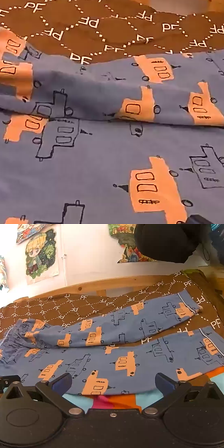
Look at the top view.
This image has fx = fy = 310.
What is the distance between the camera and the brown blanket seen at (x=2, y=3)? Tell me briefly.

Approximately 46.3 centimetres.

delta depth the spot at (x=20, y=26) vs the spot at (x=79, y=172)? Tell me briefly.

by 19.8 centimetres

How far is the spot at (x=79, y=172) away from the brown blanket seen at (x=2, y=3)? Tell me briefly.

~35.4 centimetres

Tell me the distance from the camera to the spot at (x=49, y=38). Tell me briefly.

About 45.2 centimetres from the camera.

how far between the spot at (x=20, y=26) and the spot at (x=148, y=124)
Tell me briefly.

About 26.0 centimetres, straight-line.

